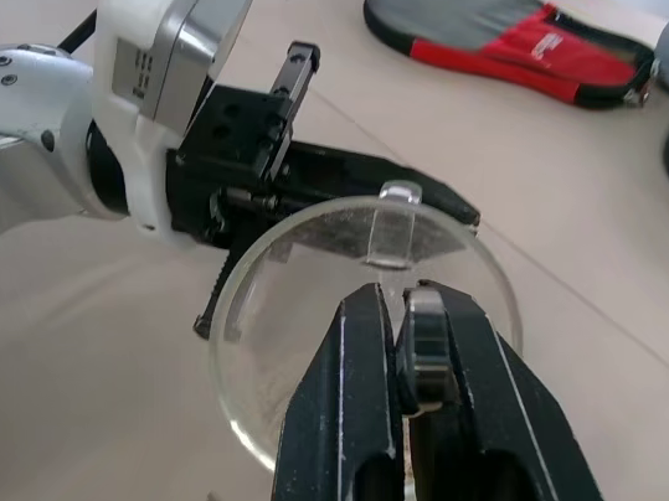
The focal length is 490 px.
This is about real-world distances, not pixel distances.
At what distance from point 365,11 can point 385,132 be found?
0.178 meters

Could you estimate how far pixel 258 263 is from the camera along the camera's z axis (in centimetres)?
14.7

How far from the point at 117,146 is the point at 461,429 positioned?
130mm

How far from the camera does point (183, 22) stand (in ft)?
0.376

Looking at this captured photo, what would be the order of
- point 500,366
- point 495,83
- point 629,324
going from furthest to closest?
point 495,83 > point 629,324 > point 500,366

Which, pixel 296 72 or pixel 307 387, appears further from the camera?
pixel 296 72

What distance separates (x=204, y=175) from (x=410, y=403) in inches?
4.29

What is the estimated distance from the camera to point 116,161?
16.8cm

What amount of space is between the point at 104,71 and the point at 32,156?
0.207 ft

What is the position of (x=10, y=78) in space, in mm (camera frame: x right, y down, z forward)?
(-114, -61, 174)

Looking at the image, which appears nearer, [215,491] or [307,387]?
[307,387]

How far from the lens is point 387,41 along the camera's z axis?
0.432m

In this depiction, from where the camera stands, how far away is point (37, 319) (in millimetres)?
227

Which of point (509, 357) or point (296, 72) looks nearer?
point (509, 357)

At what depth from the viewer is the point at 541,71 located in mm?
374

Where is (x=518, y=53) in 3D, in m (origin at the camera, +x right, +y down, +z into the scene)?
(0.146, -0.157, 0.385)

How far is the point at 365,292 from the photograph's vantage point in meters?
0.086

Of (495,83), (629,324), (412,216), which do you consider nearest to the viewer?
(412,216)

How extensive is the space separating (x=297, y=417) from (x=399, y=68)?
396 mm

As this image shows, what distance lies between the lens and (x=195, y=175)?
15.2cm

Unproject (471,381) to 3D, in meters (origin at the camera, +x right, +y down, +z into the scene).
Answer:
(0.018, 0.017, 0.064)

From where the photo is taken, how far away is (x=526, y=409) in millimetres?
61
